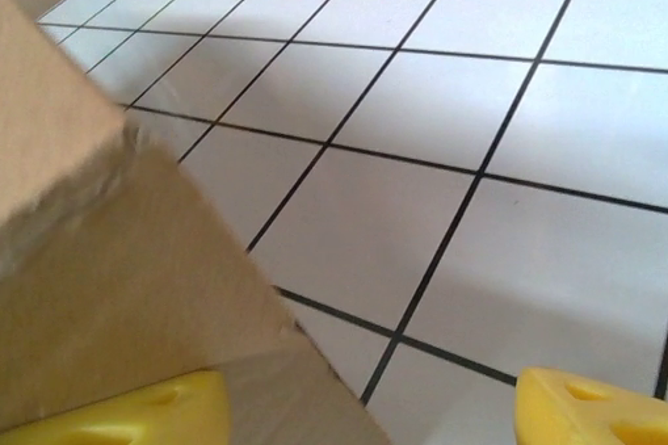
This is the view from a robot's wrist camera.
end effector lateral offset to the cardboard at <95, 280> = Left: 1.5in.
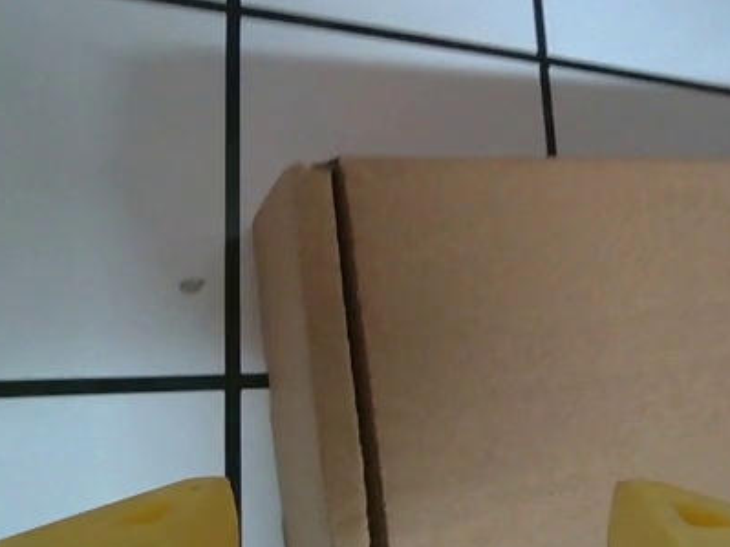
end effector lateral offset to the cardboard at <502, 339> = Right: 0.7in.
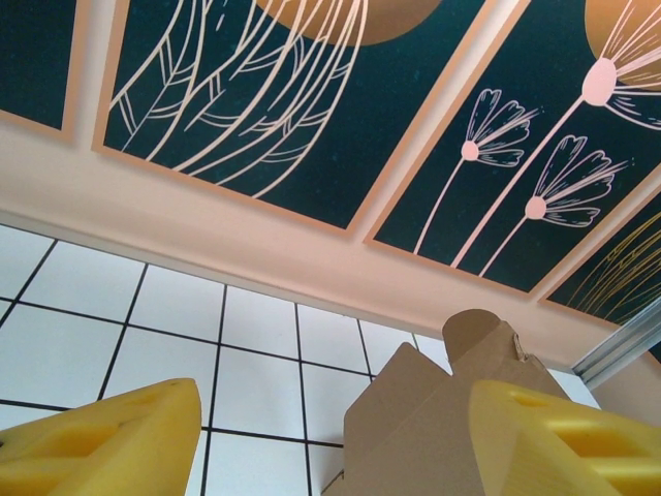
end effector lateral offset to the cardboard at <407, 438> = Right: 2.1in.
